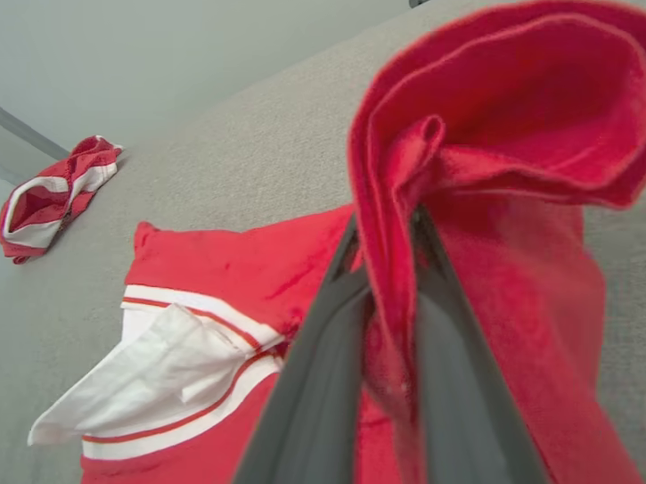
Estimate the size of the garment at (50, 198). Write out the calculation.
True size ≈ 18.2 cm
Edge pixels: (3, 248), (106, 140)
Size in the image = √((106 - 3)² + (248 - 140)²) = 149 px
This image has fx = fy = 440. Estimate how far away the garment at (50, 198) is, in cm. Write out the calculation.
Depth = focal length × true size / size in the image = 440 × 18.2 / 149 = 53.7 cm
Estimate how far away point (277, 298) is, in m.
0.264
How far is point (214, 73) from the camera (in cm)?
81.1
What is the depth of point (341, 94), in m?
0.363
